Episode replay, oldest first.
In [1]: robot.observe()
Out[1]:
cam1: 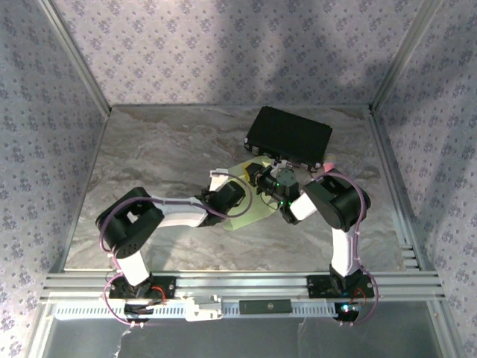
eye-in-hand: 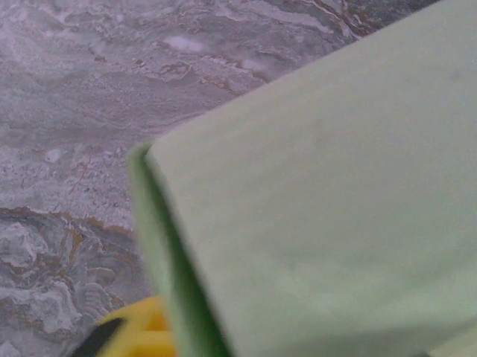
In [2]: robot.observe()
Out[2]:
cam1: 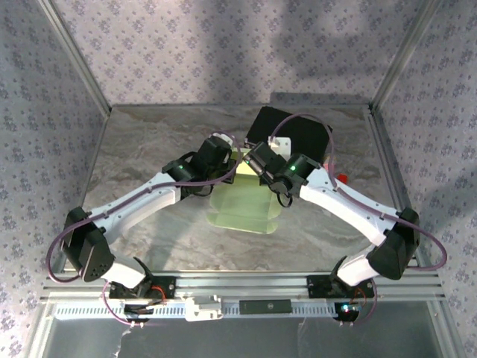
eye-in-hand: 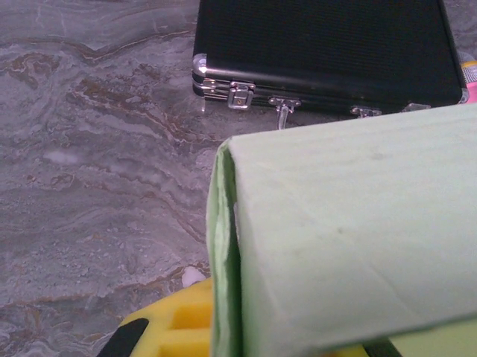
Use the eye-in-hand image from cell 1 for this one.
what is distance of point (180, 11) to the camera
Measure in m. That's 0.223 m.
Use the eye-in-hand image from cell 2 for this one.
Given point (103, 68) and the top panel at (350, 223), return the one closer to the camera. The top panel at (350, 223) is nearer.
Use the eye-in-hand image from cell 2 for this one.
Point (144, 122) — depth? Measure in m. It's about 0.321 m away.
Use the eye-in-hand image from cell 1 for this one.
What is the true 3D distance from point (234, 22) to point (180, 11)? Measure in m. About 0.048 m apart.
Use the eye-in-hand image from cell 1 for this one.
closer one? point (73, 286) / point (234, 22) Point (73, 286) is closest.
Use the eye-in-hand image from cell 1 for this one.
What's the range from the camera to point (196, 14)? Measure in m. It's about 0.219 m away.
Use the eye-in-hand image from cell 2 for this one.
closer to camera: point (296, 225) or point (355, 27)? Point (296, 225) is in front.
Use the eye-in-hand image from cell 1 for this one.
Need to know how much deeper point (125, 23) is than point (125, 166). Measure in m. About 0.060 m further away.
